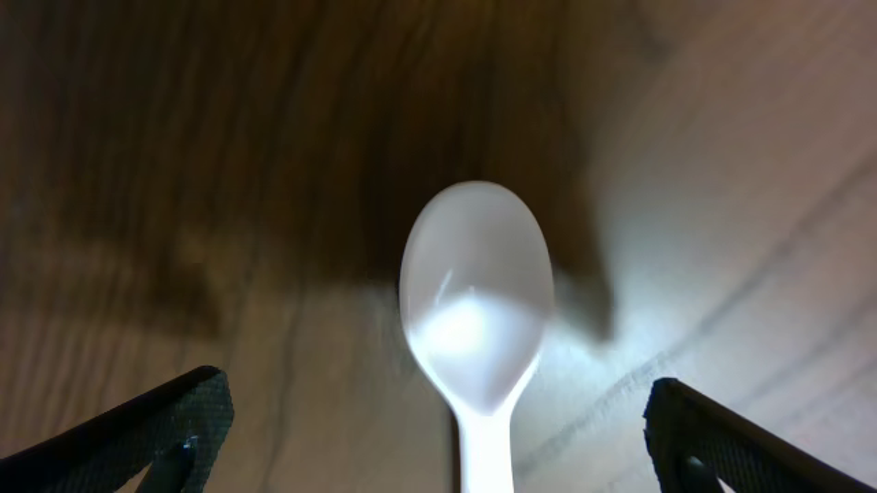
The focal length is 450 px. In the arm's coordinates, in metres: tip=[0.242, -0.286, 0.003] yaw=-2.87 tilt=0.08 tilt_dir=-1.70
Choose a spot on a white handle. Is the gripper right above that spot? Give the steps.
White handle: at (485, 447)
Where the gripper would land: (432, 389)
Gap right in the picture ≈ 0.013 m
Gap up in the picture ≈ -0.020 m
Picture right, in the arm's axes = (cos(yaw), sin(yaw)) = (cos(-2.87), sin(-2.87)) = (-0.963, -0.268)
Picture up, in the arm's axes = (-sin(yaw), cos(yaw)) = (0.268, -0.963)
Move = gap right * picture right + gap up * picture up = 0.013 * (-0.963, -0.268) + (-0.020) * (0.268, -0.963) = (-0.018, 0.016) m
Target = tip + move = (0.242, -0.286) + (-0.018, 0.016) = (0.224, -0.270) m
Distance to move = sqrt((-0.018)^2 + 0.016^2) = 0.024 m
Lined up (within 0.02 m)? 0.024 >= 0.02, so no
